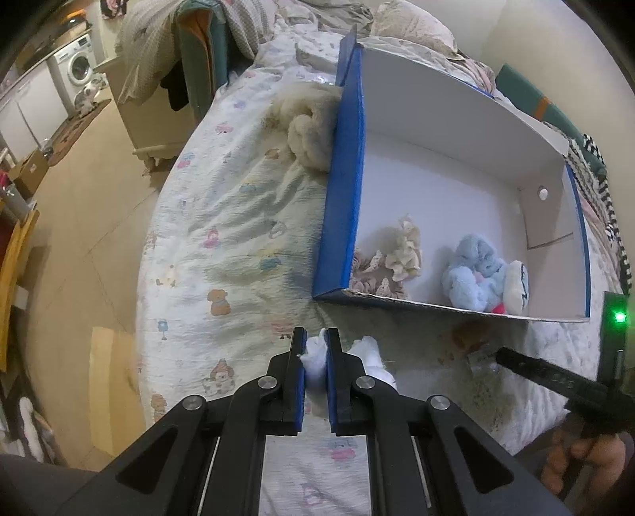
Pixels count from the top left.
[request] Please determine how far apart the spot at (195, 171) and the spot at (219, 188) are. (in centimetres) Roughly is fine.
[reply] ~5 centimetres.
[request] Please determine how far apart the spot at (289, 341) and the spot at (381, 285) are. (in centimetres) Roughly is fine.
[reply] ~10 centimetres.
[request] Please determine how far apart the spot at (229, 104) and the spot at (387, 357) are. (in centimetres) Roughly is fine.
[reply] ~40 centimetres.
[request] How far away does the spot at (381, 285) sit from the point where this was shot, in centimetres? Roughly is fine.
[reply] ~23 centimetres.
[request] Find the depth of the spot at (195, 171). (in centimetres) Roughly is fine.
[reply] ~26 centimetres.
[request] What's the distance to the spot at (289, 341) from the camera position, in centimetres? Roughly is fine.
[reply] ~21 centimetres.
